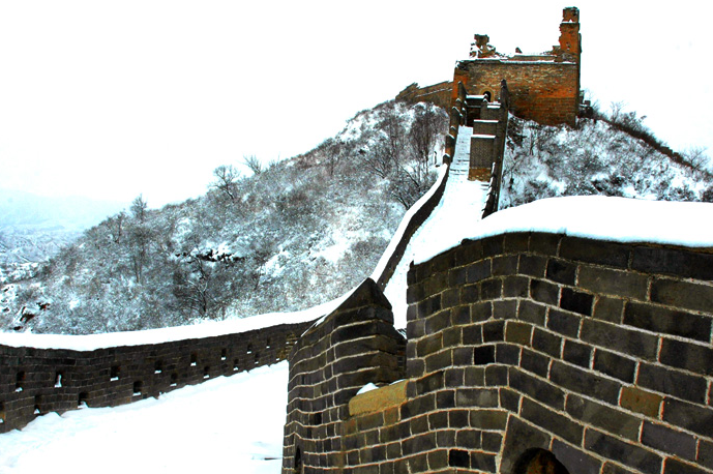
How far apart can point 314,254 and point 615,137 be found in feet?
55.0

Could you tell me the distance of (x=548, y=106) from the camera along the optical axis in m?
32.6

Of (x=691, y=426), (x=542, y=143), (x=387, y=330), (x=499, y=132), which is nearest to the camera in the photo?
(x=691, y=426)

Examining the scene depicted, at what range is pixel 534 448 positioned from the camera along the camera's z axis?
11.3ft

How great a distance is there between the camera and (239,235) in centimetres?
3832

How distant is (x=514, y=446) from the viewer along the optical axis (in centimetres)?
354

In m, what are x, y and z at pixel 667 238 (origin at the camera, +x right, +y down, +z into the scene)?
(1.31, 0.01, 2.71)

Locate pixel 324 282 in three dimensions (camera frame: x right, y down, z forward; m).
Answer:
(-1.63, 2.30, 32.67)

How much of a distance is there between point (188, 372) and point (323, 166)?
28.2m

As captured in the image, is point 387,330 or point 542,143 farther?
point 542,143

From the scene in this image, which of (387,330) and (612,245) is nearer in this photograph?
(612,245)

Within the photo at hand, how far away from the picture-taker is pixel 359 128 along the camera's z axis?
4465cm

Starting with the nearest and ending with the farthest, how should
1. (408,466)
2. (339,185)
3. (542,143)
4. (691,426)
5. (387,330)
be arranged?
(691,426)
(408,466)
(387,330)
(542,143)
(339,185)

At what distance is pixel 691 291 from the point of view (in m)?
2.60

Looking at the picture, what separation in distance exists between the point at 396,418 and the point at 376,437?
40cm

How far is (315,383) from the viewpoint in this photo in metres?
6.57

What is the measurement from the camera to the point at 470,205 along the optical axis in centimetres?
2049

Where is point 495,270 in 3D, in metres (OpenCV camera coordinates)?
(0.83, 0.20, 3.84)

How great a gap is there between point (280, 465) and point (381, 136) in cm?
3442

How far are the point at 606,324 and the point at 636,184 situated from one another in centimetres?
3104

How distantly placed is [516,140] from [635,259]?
29.3 m

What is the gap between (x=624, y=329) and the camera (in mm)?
2906

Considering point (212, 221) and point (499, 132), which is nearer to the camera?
point (499, 132)
